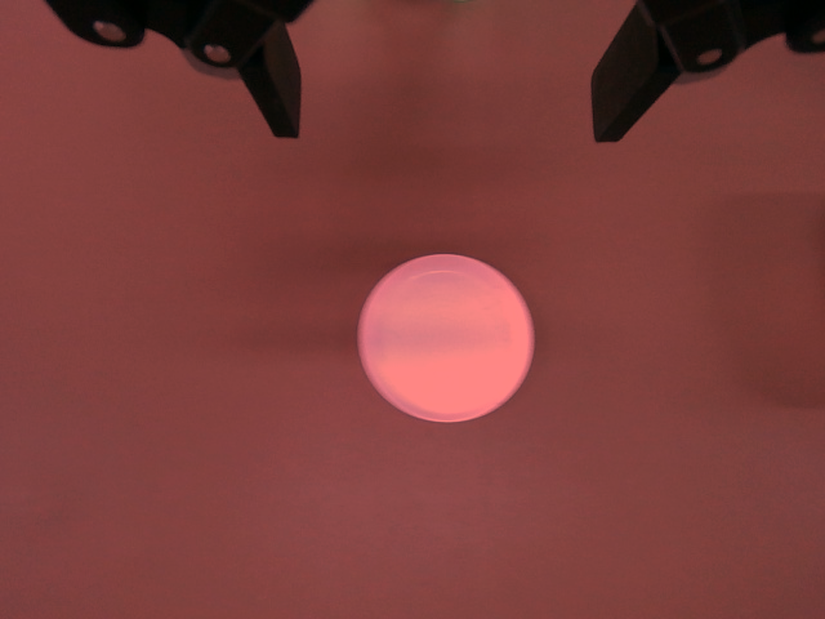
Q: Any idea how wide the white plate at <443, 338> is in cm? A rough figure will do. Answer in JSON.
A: {"answer_cm": 19}
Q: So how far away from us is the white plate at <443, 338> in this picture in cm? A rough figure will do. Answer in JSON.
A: {"answer_cm": 56}
